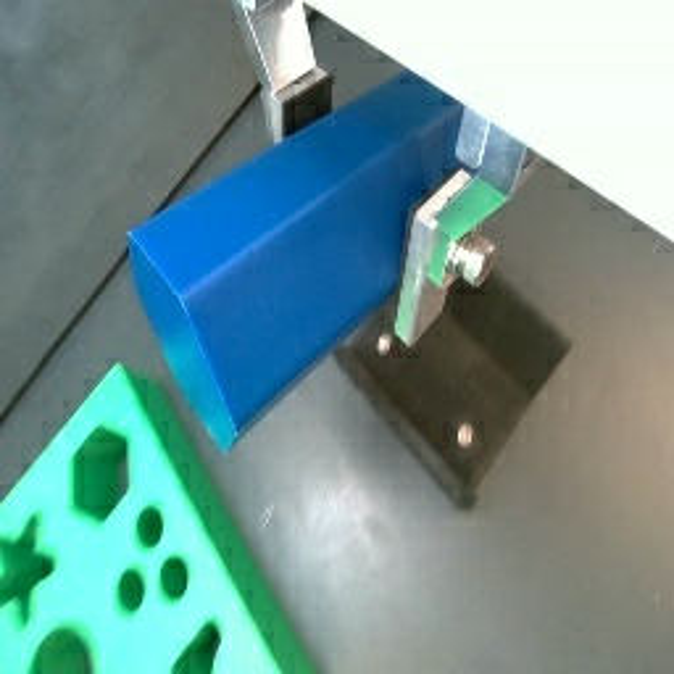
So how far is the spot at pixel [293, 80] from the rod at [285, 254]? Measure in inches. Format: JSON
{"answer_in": 2.6}
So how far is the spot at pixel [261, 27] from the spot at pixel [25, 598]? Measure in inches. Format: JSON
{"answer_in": 13.1}
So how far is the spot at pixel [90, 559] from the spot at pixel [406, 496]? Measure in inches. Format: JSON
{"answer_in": 8.8}
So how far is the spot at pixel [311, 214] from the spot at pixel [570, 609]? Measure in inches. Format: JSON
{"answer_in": 10.6}
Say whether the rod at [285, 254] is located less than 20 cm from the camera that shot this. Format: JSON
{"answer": true}
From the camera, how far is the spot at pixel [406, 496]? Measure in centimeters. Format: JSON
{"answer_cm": 29.6}
